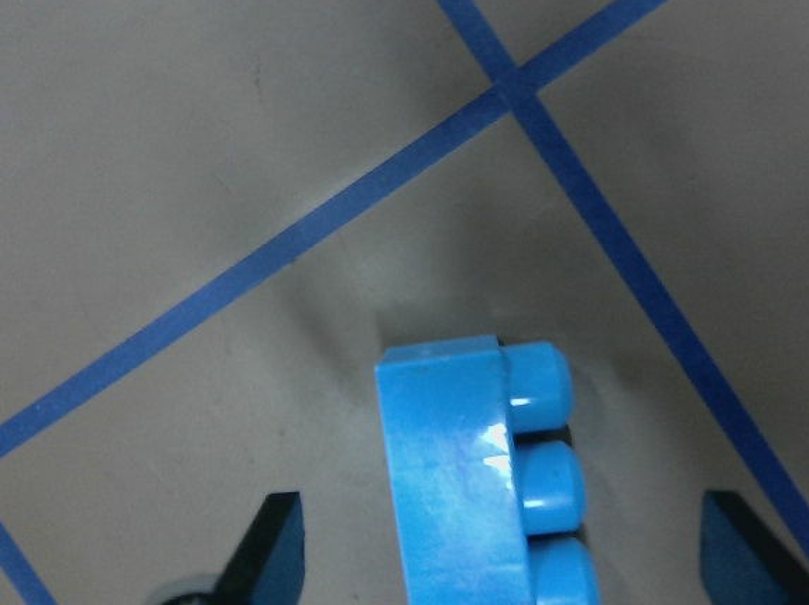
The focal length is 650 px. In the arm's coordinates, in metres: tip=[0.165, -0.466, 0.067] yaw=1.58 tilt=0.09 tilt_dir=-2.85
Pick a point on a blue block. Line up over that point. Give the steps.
Blue block: at (482, 499)
Where the gripper would land: (501, 461)
Error right in the image ~ -0.006 m
Error up in the image ~ -0.011 m
Image right, in the arm's axes = (cos(yaw), sin(yaw)) = (cos(1.58), sin(1.58)) = (-0.009, 1.000)
Image up, in the arm's axes = (-sin(yaw), cos(yaw)) = (-1.000, -0.009)
Move = error right * image right + error up * image up = -0.006 * (-0.009, 1.000) + (-0.011) * (-1.000, -0.009) = (0.011, -0.006) m
New position = tip + move = (0.165, -0.466) + (0.011, -0.006) = (0.176, -0.472) m
Distance to move = sqrt(0.011**2 + (-0.006)**2) = 0.013 m
Lined up before the move (within 0.02 m)? 0.013 < 0.02, so yes
